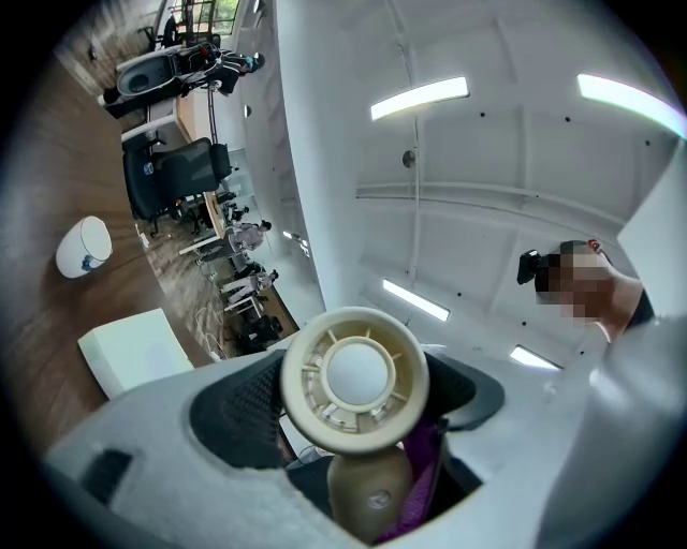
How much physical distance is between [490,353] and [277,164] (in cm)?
724.0

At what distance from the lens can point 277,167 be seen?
4.562 m

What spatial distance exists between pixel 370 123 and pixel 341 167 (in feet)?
3.334

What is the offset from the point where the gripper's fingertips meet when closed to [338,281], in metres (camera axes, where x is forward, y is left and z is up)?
(3.637, 0.254, -0.182)

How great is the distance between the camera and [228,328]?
273.8cm

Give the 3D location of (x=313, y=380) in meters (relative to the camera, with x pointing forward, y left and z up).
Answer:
(0.072, 0.018, -0.055)

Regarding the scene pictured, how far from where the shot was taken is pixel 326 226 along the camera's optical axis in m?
3.105

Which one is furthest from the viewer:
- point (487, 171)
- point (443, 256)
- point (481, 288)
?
point (443, 256)

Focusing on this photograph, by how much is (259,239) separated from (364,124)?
305.8 cm

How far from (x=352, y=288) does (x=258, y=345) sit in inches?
98.54

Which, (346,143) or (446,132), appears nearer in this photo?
(446,132)

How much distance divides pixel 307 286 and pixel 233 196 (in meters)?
3.222

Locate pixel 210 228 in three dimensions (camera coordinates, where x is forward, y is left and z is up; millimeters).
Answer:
(2910, 3076, 947)

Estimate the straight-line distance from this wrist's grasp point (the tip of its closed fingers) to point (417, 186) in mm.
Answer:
2186

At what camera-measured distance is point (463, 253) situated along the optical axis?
2123 millimetres

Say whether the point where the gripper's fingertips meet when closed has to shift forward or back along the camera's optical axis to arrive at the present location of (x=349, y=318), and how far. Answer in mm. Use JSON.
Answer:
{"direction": "back", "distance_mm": 26}

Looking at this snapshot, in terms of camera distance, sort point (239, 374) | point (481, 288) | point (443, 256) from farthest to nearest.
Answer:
1. point (443, 256)
2. point (481, 288)
3. point (239, 374)

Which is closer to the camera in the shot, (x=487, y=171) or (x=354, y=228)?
(x=487, y=171)

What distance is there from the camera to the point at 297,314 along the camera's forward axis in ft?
13.689

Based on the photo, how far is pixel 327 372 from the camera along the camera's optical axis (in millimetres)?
70

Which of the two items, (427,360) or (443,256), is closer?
(427,360)

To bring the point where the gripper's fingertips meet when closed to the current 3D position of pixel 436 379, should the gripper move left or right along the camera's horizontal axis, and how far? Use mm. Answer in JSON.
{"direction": "right", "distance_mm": 36}

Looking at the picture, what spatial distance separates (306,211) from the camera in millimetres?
2759

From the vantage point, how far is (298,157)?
2330 mm

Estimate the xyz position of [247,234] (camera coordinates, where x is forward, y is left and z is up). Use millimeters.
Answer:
(2803, 1971, 720)

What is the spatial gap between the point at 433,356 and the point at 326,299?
3740 millimetres

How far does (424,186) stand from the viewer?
2.183 m
